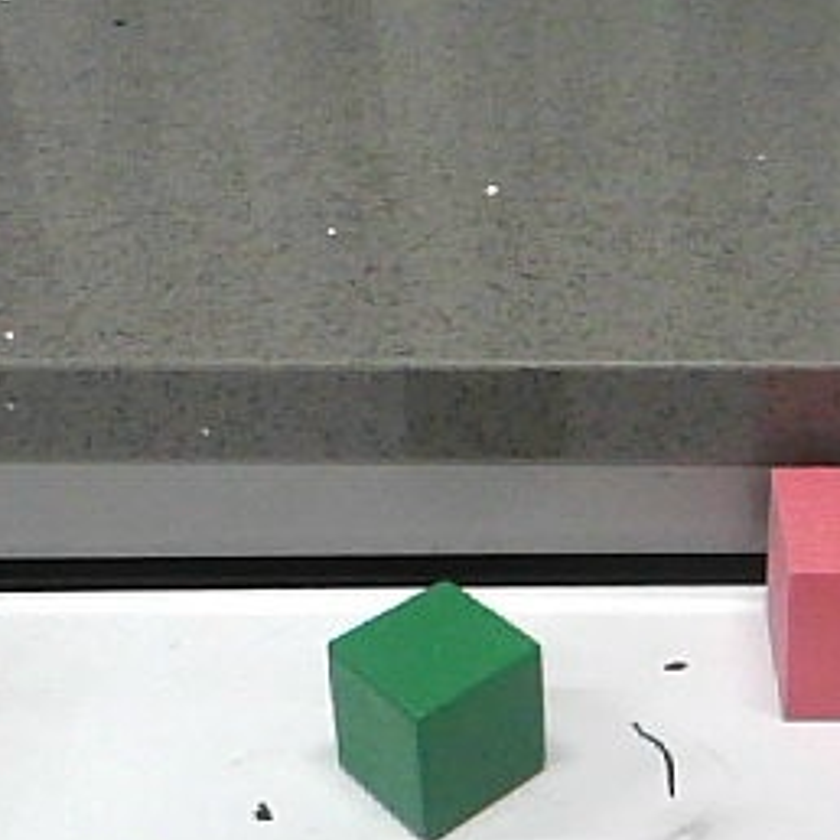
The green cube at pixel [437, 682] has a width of 7.4 cm.
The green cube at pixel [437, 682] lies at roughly 47.1 cm from the camera.
